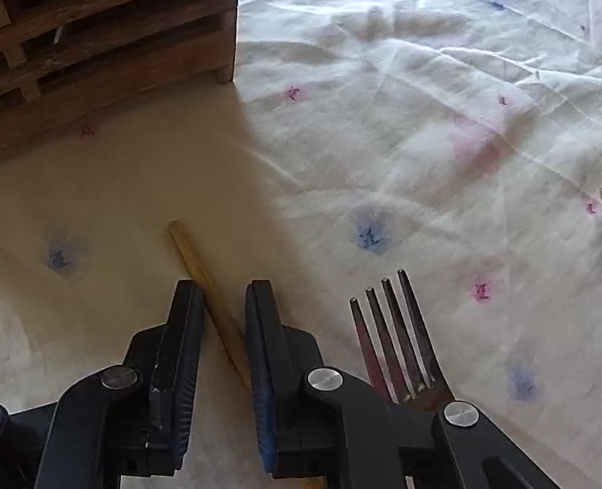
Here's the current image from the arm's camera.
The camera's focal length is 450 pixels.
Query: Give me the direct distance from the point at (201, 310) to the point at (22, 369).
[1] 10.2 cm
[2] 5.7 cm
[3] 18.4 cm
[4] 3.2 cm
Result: [2] 5.7 cm
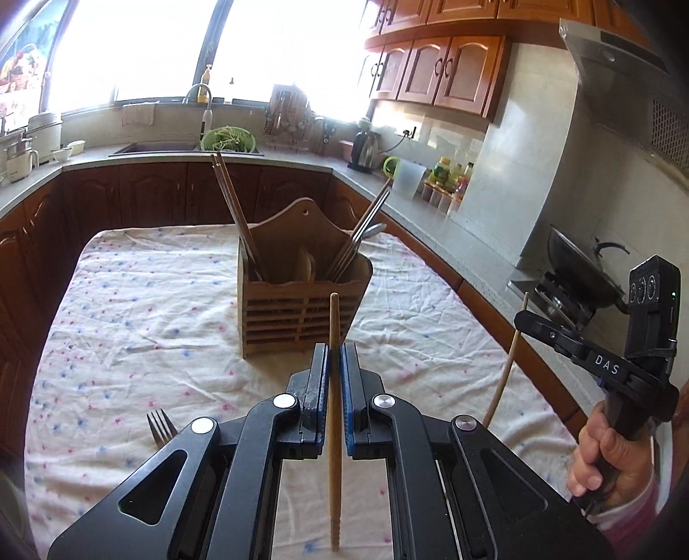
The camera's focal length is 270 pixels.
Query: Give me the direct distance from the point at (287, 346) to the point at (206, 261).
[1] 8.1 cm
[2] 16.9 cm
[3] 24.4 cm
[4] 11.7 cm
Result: [3] 24.4 cm
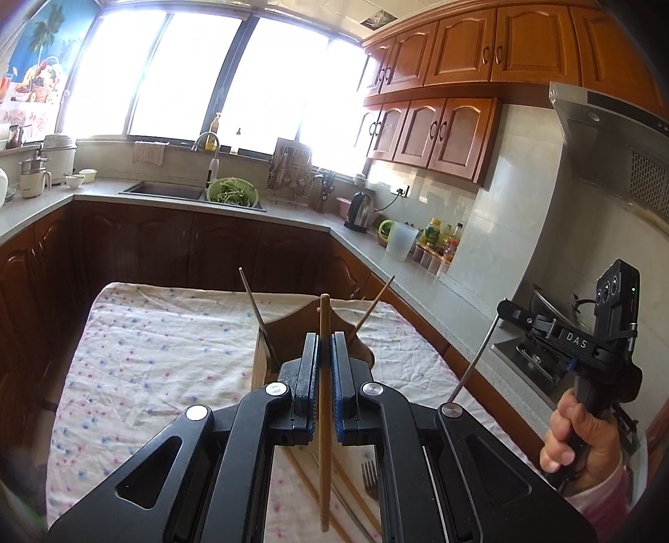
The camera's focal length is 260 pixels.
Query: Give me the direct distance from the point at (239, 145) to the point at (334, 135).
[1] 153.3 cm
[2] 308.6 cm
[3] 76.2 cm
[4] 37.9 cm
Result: [3] 76.2 cm
